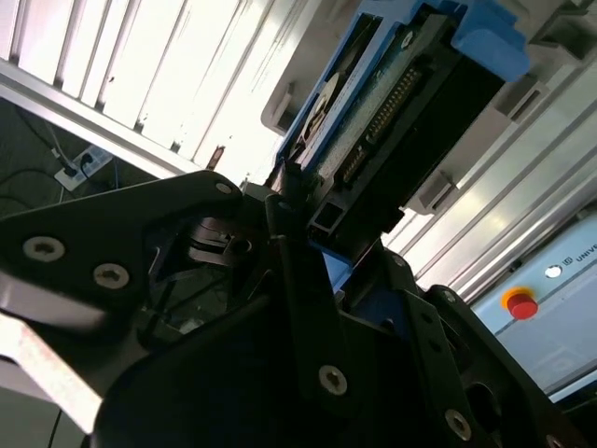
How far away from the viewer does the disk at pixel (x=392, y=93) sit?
~100 millimetres.

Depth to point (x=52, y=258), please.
~66 millimetres.

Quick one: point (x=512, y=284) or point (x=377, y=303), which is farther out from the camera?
Point (x=512, y=284).

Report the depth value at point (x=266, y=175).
~394 millimetres.

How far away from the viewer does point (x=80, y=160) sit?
~1255 millimetres.

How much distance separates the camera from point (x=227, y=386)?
~63 millimetres.

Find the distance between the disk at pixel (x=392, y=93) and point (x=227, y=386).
~82 millimetres.

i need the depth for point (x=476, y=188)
~394 millimetres.

